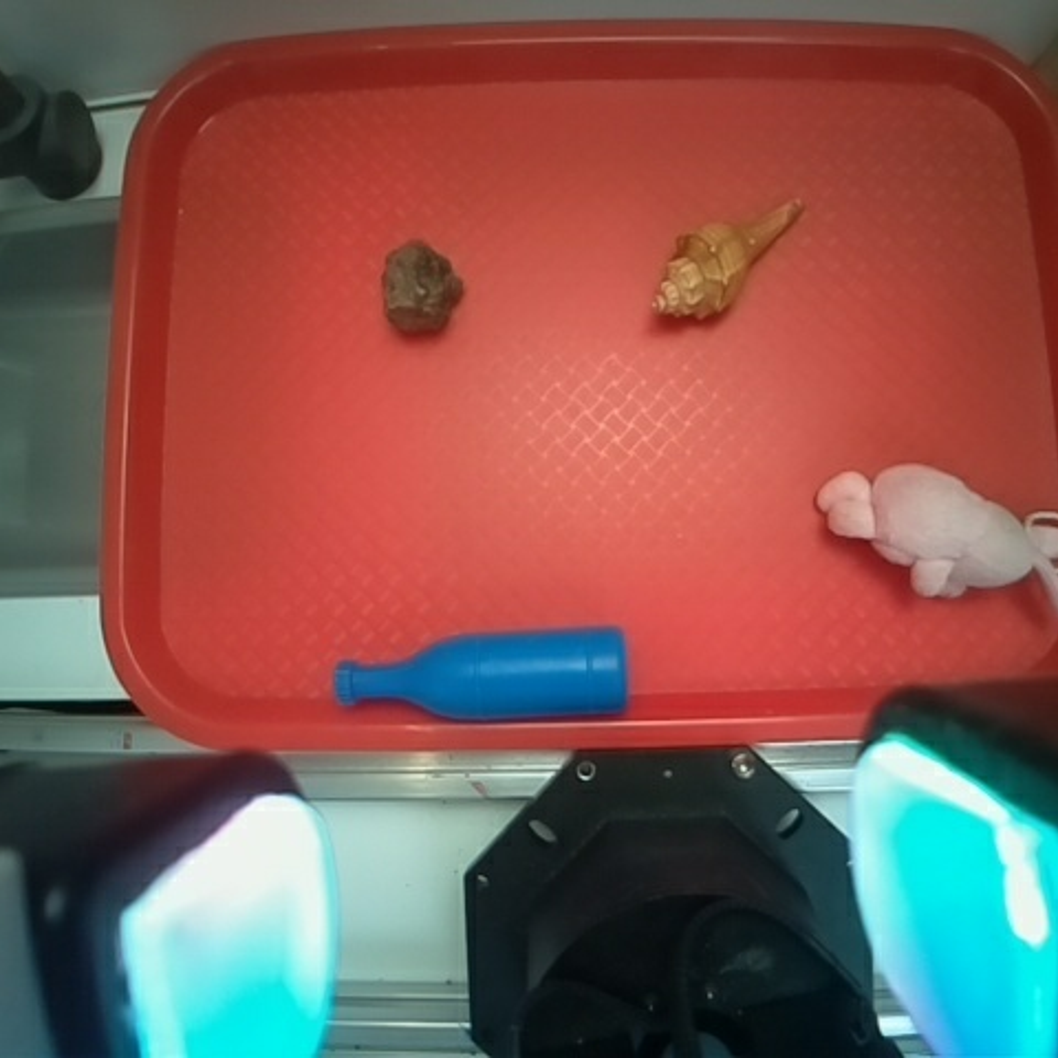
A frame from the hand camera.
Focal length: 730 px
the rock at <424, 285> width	3 cm.
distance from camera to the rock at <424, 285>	29 cm.
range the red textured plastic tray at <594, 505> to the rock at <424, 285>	11 cm.
